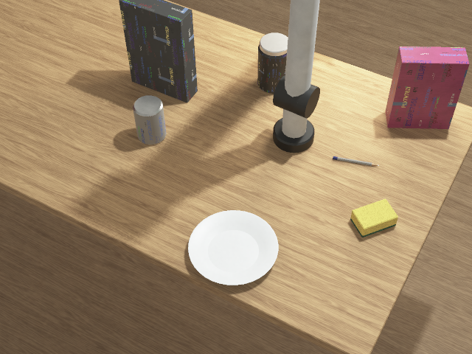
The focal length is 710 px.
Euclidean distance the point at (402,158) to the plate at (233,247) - 0.50 meters
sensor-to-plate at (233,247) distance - 1.61 meters
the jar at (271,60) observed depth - 1.84 meters
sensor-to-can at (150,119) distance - 1.74 meters
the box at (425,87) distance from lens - 1.74 meters
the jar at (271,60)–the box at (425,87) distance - 0.39 meters
